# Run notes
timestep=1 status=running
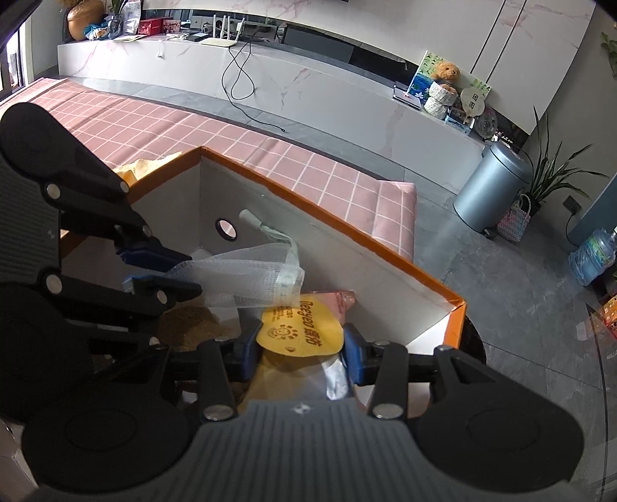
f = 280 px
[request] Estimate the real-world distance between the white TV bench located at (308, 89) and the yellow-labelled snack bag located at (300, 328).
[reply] 135.3 centimeters.
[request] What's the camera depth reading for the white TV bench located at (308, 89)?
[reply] 119.9 centimeters.
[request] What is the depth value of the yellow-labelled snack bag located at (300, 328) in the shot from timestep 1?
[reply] 13.4 centimeters.
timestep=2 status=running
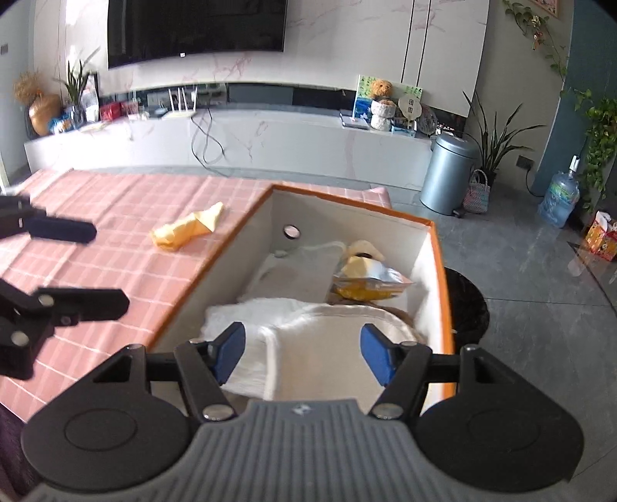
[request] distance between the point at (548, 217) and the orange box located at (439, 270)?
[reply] 218.2 centimeters.
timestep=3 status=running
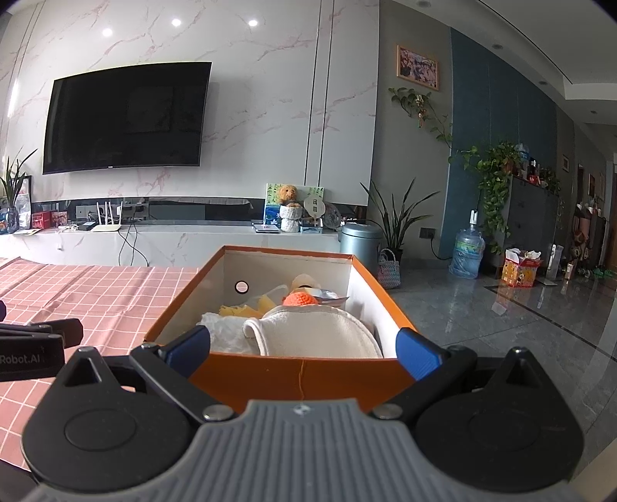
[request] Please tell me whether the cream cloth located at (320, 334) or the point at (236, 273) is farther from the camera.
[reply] The point at (236, 273).
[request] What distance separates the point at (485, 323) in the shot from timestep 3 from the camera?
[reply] 139.4 centimeters.
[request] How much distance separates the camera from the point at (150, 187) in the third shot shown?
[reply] 163.8 centimeters.
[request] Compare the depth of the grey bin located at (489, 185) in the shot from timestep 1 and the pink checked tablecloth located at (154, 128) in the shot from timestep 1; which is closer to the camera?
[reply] The pink checked tablecloth.
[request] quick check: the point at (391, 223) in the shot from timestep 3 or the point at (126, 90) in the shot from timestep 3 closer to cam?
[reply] The point at (126, 90) in the shot from timestep 3.
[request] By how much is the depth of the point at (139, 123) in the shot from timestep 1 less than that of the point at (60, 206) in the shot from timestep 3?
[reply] 108.9 centimeters.
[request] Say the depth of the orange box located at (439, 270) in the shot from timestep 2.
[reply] 26.2 centimeters.
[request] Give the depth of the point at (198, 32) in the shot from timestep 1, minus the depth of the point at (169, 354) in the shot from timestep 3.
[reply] 114.3 centimeters.
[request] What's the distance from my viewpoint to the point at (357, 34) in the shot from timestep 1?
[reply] 111.8 centimeters.
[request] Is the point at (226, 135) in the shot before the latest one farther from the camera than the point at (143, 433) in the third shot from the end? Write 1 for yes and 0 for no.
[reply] 1
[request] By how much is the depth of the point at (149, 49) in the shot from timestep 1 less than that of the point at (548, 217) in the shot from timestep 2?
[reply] 41.9 centimeters.
